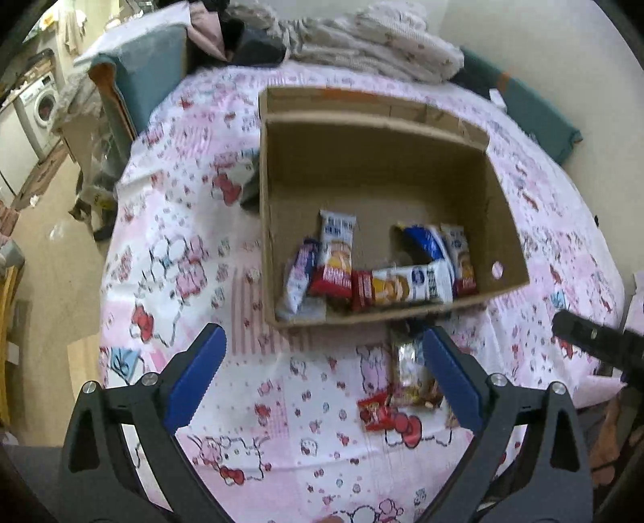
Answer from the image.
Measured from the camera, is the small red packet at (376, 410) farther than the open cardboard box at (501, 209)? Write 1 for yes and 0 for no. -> 0
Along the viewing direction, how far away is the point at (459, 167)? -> 29.2 cm
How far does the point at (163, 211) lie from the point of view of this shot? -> 29.1 cm
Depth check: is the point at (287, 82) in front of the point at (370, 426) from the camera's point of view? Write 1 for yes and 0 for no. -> 0
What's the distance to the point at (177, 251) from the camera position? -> 26.4 cm
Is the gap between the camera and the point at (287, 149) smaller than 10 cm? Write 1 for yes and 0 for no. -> 0
